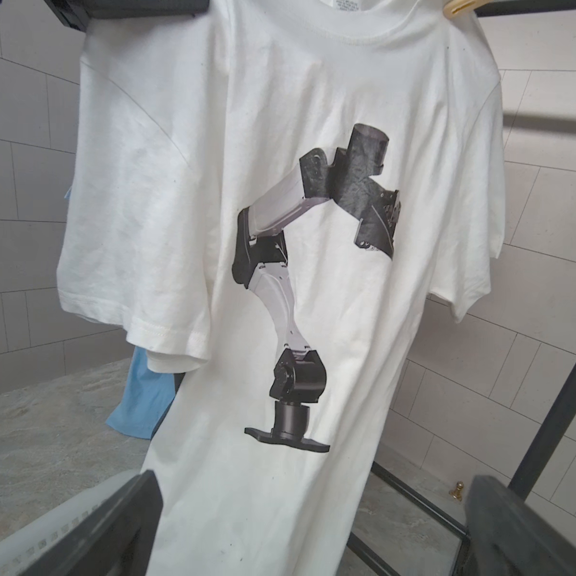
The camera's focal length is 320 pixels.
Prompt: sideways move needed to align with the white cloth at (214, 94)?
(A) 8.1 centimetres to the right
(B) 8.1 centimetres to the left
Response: B

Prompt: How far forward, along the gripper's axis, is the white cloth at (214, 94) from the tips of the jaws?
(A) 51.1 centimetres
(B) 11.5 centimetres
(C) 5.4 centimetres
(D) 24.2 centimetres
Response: D

